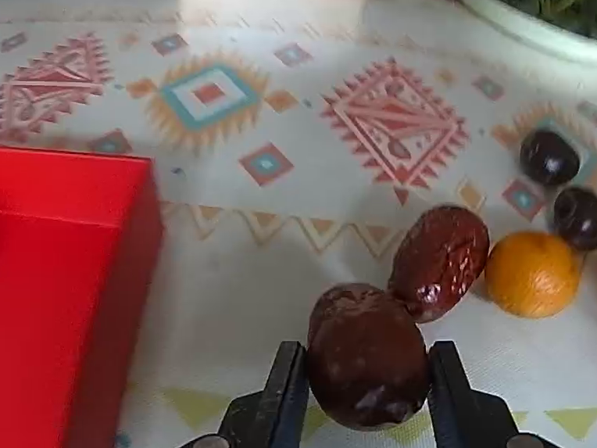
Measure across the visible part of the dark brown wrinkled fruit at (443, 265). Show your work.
Real span ≈ 2.6 cm
Edges: (405, 236), (470, 286)
Apparent span = sqrt((470 - 405)^2 + (286 - 236)^2) = 82 px
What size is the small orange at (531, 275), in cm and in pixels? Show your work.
Real span ≈ 2.8 cm
Edges: (521, 316), (542, 233)
Apparent span = sqrt((542 - 521)^2 + (316 - 233)^2) = 86 px
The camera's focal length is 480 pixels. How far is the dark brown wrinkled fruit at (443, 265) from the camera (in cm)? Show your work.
Distance = focal length * real span / apparent span = 480 * 2.6 / 82 = 15.2 cm
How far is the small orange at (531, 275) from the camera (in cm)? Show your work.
Distance = focal length * real span / apparent span = 480 * 2.8 / 86 = 15.6 cm
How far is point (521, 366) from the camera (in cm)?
15.6
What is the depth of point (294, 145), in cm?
20.3
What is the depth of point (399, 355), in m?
0.107
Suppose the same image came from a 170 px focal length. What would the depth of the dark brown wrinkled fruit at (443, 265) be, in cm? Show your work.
Distance = focal length * real span / apparent span = 170 * 2.6 / 82 = 5.4 cm
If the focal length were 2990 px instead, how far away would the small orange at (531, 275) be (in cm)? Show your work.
Distance = focal length * real span / apparent span = 2990 * 2.8 / 86 = 97.3 cm
